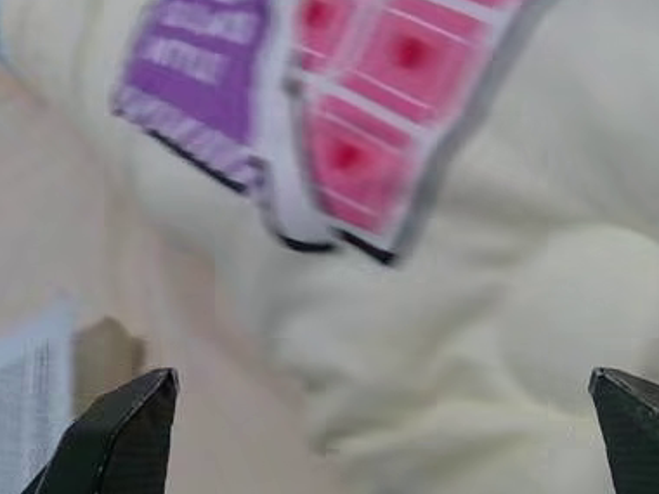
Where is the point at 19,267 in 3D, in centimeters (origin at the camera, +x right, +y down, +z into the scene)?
(-17.3, 1.2, 39.4)

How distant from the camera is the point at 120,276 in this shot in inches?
13.46

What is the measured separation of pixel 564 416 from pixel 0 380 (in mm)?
257

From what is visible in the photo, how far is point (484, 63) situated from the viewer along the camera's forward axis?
0.143 meters

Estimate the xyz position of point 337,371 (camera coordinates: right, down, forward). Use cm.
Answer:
(0.2, 3.0, 16.6)

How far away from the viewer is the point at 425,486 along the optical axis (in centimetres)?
15.0

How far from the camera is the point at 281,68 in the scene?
188 millimetres

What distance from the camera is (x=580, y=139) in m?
0.129

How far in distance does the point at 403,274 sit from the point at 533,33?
5.4 cm

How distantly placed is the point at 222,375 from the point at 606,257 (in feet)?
0.563

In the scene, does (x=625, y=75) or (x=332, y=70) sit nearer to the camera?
(x=625, y=75)

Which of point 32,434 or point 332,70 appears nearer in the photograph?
point 332,70

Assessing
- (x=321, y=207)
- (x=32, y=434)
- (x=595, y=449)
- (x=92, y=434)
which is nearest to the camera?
(x=92, y=434)

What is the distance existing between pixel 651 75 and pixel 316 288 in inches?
3.33

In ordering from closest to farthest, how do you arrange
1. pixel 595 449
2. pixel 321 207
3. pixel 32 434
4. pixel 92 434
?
pixel 92 434
pixel 595 449
pixel 321 207
pixel 32 434

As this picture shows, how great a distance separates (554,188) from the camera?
0.432ft

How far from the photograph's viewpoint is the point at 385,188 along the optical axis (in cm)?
15.3

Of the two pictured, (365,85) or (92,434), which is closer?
(92,434)

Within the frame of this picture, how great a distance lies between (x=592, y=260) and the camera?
127 mm

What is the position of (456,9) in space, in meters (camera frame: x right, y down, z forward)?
(0.027, -0.050, 0.153)

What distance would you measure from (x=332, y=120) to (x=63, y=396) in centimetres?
17.5

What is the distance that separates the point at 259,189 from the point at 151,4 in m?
0.135

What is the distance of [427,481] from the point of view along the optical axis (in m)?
0.150
